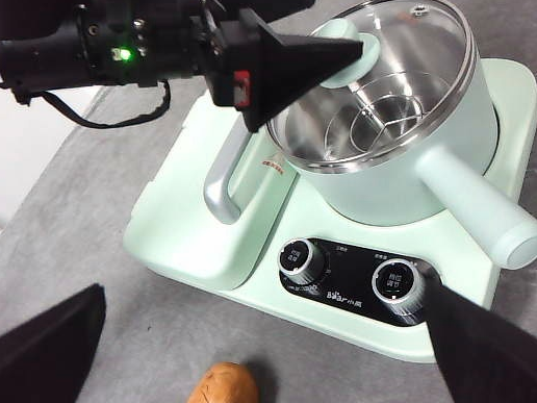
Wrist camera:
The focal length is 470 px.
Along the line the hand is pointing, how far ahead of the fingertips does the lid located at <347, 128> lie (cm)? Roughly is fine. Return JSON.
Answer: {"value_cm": 25}
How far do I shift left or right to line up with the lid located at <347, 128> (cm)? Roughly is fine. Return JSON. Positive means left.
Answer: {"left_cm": -6}
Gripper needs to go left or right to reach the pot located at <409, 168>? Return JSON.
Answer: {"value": "right"}
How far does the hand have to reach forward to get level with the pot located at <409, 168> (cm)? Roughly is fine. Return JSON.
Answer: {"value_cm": 18}
